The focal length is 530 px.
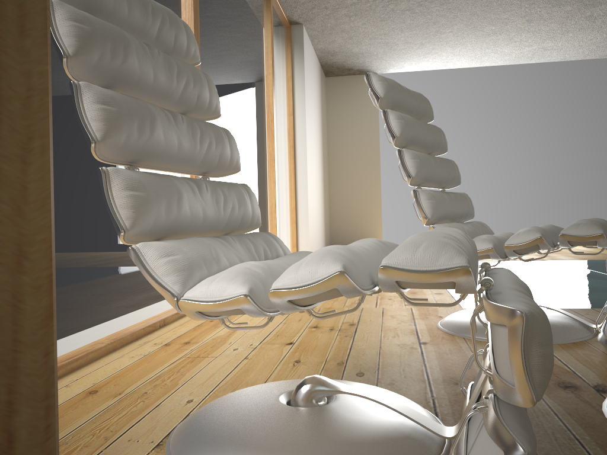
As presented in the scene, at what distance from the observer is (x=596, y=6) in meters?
5.22

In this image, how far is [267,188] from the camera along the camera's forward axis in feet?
13.9

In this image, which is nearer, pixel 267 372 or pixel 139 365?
pixel 267 372

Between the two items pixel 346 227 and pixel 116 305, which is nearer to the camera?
pixel 116 305

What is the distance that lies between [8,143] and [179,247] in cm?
54

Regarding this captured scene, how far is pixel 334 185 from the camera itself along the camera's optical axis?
24.6 feet

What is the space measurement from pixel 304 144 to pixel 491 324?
4777mm

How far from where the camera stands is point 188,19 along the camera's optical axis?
2.59 m

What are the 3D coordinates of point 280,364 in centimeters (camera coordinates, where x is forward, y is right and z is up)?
(153, -7, -45)

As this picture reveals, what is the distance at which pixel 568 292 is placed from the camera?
275cm

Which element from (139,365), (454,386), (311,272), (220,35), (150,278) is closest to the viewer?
(311,272)

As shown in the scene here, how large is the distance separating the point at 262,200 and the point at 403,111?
2.06 m

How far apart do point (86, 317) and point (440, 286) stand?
1.28 metres

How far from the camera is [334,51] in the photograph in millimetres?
6399

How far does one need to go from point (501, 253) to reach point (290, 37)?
4.23 metres

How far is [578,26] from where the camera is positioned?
5.75 meters

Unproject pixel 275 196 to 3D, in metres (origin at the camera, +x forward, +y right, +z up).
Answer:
(4.46, -0.24, 0.13)

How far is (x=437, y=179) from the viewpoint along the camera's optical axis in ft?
6.81

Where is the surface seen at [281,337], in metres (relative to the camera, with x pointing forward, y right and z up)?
(1.88, -0.08, -0.45)

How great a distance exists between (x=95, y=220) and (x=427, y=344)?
1154 mm

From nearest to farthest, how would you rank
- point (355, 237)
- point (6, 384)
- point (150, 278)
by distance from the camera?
point (6, 384) → point (150, 278) → point (355, 237)

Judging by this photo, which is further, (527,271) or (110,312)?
(527,271)

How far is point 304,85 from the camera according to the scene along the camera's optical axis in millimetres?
5456
